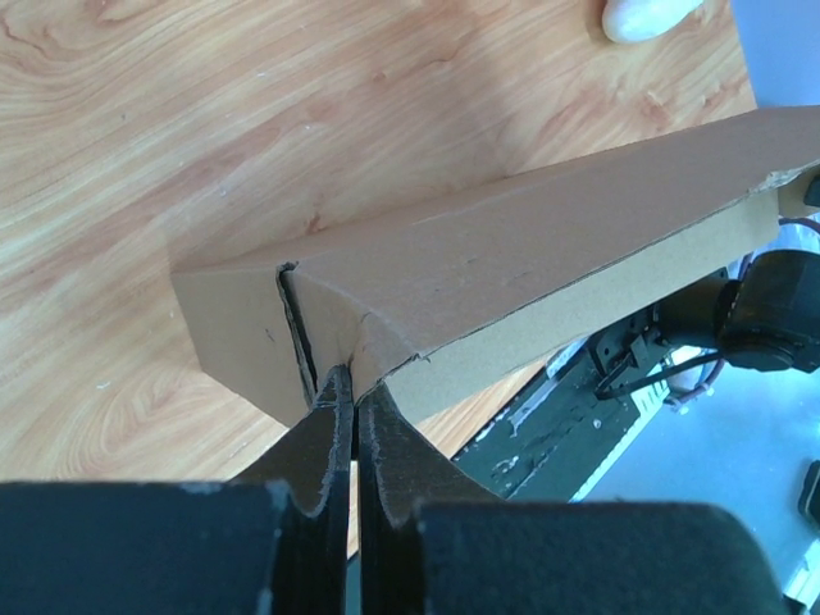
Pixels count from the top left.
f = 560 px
how much further does the gripper need to advance to be level with the cardboard at (440, 291)
(in cm)
=> 1.3
Work out how far left or right the cardboard at (440, 291) is from the claw. (in cm)
=> 2.2 to the right
